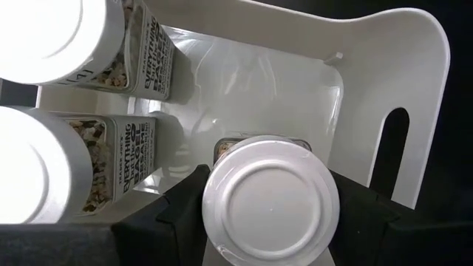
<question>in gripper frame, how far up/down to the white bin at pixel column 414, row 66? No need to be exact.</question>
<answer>up: 5 centimeters</answer>
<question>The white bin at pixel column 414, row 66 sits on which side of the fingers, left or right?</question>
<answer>right</answer>
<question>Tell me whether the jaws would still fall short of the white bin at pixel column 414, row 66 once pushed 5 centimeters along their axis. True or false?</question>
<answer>false</answer>
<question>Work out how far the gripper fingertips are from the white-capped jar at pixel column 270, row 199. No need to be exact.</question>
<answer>4 centimeters</answer>
